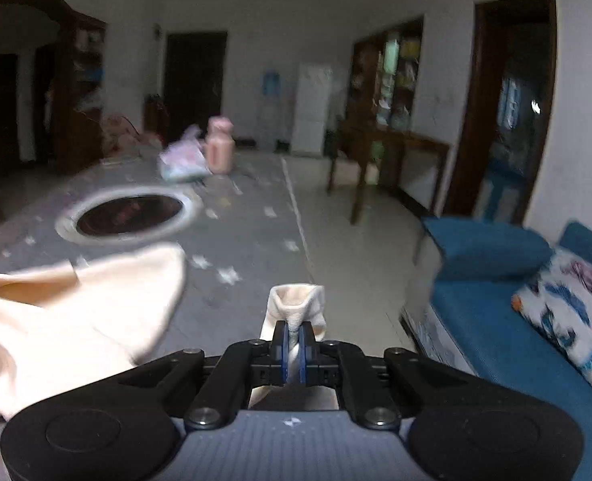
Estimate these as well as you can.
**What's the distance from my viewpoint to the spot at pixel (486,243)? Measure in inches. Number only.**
38.4

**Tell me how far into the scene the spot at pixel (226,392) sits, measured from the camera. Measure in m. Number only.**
0.064

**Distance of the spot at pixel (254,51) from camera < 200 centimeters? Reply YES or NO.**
NO

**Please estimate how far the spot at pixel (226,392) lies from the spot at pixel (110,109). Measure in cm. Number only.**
471.7

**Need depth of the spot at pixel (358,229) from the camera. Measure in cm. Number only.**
230.0

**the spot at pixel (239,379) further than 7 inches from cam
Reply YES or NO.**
NO

